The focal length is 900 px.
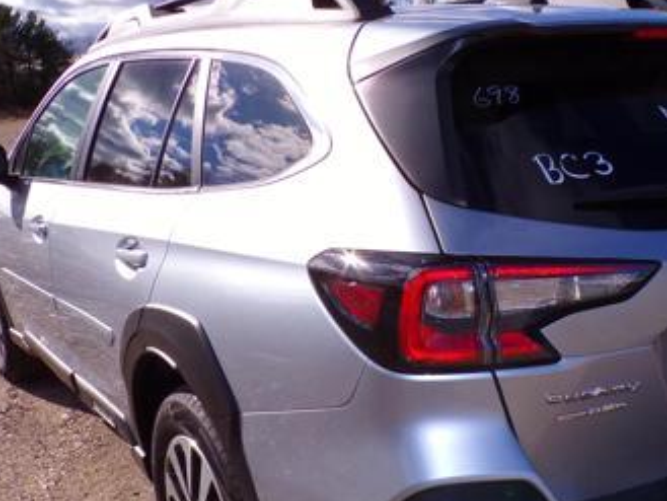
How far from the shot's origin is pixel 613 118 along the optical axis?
2.05 metres

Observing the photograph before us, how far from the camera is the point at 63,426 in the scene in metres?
4.63

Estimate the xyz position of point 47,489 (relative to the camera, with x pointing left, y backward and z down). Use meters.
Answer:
(1.21, -3.98, 1.03)

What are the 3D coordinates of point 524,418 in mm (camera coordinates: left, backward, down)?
(-375, -1733, 332)

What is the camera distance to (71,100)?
159 inches

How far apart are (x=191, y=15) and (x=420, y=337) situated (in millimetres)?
1831

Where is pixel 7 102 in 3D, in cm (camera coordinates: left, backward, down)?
(1631, -4898, -738)

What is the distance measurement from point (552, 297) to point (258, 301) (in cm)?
74

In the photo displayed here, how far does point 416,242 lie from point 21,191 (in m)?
2.91

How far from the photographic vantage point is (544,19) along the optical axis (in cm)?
211

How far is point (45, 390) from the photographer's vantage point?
5191 millimetres

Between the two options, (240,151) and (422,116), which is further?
(240,151)

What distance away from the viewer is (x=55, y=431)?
4596mm

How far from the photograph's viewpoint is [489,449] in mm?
1718

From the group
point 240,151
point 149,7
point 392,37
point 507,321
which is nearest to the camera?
point 507,321

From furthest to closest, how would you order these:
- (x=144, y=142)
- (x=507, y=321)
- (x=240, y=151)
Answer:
(x=144, y=142) → (x=240, y=151) → (x=507, y=321)

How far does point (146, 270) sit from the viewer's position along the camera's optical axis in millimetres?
2776

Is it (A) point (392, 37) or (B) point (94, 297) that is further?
(B) point (94, 297)

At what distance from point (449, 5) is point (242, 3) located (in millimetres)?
644

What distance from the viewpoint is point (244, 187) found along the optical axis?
242cm

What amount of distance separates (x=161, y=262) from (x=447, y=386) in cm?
121

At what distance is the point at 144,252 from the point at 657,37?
159 centimetres

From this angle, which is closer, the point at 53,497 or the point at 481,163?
the point at 481,163
